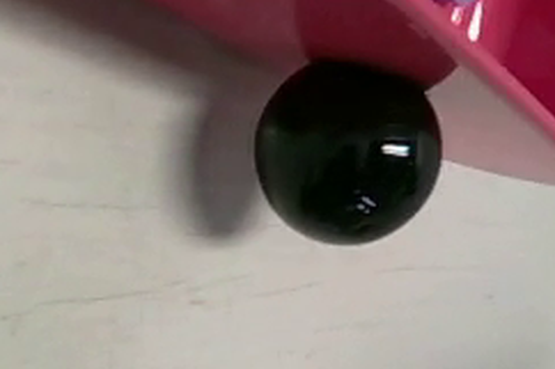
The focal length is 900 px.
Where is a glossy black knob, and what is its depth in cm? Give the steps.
Pixel: (347, 131)
Edges: (255, 152), (441, 152)
Apparent span = 441 − 255 = 186 px
Physical span ≈ 2.9 cm
Depth = focal length × physical span ÷ apparent span = 900 × 2.9 ÷ 186 = 14.0 cm
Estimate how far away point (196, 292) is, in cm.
16.2
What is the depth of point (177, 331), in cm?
15.9
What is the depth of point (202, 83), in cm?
15.2
